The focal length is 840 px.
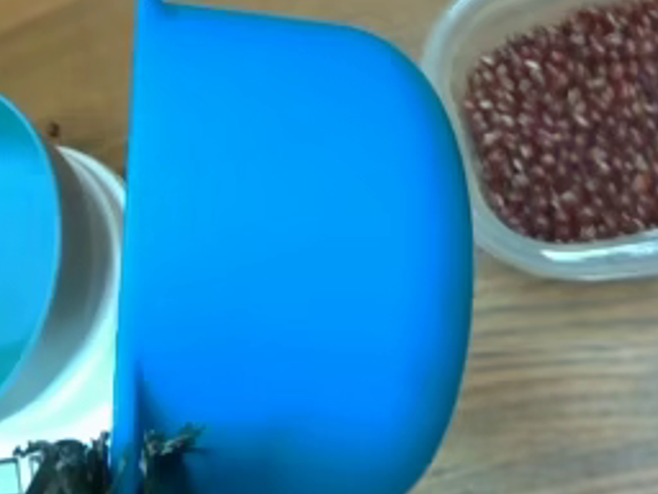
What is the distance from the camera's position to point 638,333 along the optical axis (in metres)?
0.353

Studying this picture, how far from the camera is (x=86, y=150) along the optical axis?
441 mm

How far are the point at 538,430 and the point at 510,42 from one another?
151mm

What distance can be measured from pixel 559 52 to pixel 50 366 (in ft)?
0.771

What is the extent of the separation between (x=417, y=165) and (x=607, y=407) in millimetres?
268

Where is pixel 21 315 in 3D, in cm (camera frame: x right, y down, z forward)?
(-14.8, 3.4, 38.7)

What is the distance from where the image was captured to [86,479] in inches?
3.09

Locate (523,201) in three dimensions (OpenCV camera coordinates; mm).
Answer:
(67, -17, 324)

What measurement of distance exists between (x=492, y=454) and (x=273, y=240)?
0.919ft

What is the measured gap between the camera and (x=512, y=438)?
1.171ft

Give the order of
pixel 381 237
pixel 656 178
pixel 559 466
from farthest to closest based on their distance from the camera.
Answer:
1. pixel 559 466
2. pixel 656 178
3. pixel 381 237

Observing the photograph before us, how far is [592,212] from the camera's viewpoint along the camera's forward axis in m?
0.316

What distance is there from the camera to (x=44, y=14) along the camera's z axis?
0.469 meters

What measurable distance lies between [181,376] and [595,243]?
0.734 feet

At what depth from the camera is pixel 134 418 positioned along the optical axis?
0.292ft

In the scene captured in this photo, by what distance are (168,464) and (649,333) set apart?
0.299m

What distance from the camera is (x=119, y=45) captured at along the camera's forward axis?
44.8cm

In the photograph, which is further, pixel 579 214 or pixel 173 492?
pixel 579 214

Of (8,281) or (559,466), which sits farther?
(8,281)

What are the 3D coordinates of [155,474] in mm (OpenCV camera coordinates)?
(-17, 22, 81)

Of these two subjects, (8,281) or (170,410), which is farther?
(8,281)

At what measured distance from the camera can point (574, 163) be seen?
0.323m

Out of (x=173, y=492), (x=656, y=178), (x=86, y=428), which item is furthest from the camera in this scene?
(x=86, y=428)
